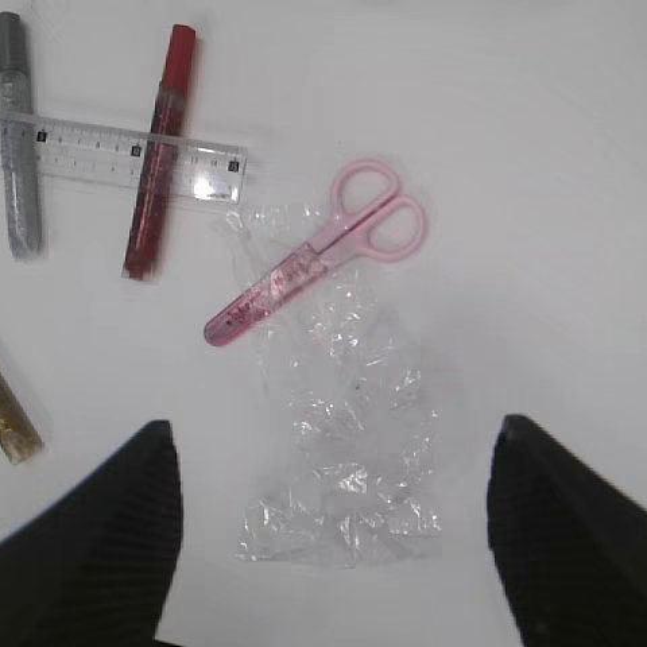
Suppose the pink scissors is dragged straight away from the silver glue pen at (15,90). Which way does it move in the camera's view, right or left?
right
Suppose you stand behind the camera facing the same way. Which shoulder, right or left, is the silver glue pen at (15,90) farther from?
right
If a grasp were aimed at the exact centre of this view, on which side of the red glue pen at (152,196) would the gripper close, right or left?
right
